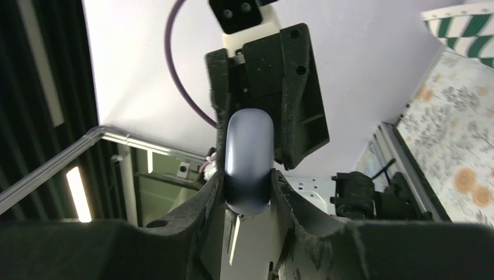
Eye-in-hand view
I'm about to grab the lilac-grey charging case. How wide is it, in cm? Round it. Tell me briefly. Around 3 cm, I'd say.
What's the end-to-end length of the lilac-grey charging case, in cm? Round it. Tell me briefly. Best guess, 6 cm.
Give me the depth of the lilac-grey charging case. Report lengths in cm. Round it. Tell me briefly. 14 cm.
